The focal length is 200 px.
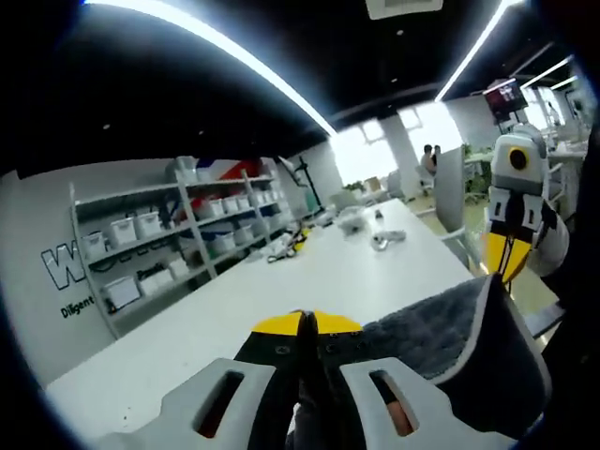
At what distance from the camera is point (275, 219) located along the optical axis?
4273 mm

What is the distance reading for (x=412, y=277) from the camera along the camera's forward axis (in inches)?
15.29

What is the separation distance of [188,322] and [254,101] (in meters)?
3.379

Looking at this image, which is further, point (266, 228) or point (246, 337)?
point (266, 228)

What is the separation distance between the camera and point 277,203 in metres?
4.653

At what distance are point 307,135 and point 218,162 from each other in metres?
2.785

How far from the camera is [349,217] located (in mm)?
988

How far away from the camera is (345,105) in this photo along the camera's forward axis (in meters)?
4.287

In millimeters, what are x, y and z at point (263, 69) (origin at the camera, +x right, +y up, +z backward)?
(-450, 1757, -1726)

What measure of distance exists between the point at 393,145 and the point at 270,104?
3.667m

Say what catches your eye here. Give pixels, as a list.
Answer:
- raised grey towel (441, 333)

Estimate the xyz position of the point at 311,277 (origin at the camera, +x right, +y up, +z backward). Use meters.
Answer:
(0.028, -0.175, -0.648)

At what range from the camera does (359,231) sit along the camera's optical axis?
3.306 feet

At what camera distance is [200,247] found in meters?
2.241

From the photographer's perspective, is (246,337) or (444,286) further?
(246,337)

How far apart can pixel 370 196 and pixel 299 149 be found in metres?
3.434

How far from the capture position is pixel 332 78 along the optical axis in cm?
303.3

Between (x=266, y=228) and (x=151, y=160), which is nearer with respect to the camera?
(x=151, y=160)
